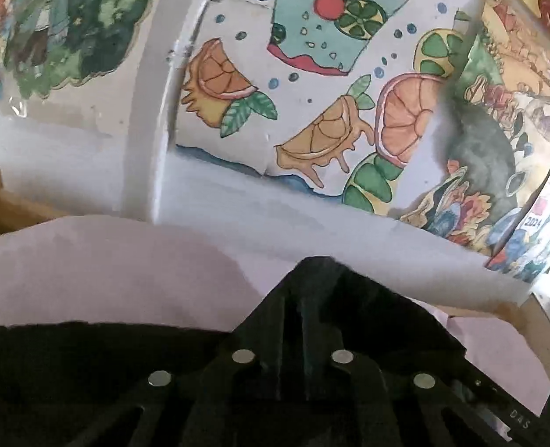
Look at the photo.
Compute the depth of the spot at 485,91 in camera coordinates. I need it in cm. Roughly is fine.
22
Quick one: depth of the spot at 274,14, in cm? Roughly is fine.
19
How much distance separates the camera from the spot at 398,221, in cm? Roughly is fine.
33
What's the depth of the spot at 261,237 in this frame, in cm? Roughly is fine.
34
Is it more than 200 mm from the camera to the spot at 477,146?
Yes.
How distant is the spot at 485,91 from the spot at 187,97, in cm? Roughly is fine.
33
